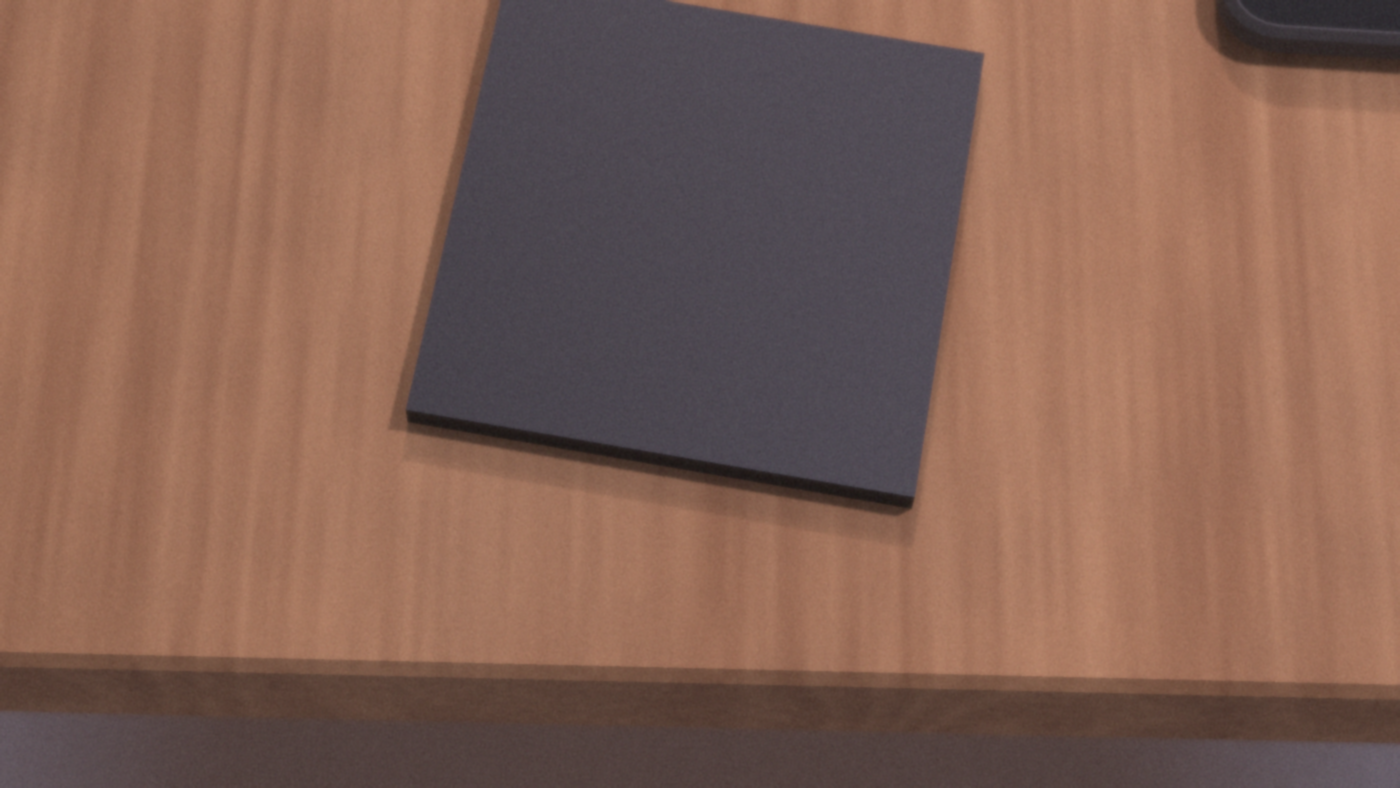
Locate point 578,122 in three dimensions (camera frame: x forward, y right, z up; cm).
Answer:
(55.1, -2.2, 4.8)

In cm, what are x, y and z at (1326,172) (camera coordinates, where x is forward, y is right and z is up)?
(55.8, 11.3, 4.0)

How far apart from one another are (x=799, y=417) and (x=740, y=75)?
2.66 inches

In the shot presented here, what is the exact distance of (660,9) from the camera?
0.561 meters

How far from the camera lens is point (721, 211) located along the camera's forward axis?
1.787 feet

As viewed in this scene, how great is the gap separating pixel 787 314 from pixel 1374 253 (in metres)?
0.107

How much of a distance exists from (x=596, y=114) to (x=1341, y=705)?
16.6cm

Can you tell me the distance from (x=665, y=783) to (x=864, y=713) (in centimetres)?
88.0

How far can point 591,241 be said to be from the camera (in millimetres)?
542

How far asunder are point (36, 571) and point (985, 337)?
16.8cm

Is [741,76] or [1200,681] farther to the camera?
[741,76]

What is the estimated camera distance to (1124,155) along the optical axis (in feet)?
1.831

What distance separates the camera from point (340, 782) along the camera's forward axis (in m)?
1.397

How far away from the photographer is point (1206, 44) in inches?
22.35

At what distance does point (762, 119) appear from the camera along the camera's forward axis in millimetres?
552

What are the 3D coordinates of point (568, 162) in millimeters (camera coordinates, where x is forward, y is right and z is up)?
(548, -23, 41)

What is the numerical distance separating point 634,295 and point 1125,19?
0.109 meters

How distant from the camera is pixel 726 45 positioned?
55.8cm

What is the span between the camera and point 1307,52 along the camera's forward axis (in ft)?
1.849
